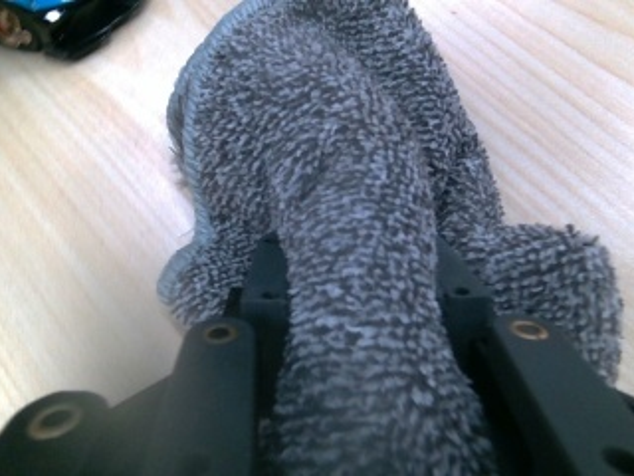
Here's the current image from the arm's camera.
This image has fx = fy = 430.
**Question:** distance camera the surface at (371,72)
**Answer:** 10.5 centimetres

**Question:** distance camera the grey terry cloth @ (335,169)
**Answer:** 8.4 centimetres

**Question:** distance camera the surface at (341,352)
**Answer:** 6.5 centimetres

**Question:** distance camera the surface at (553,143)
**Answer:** 13.5 centimetres

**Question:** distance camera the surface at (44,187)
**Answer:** 12.4 centimetres

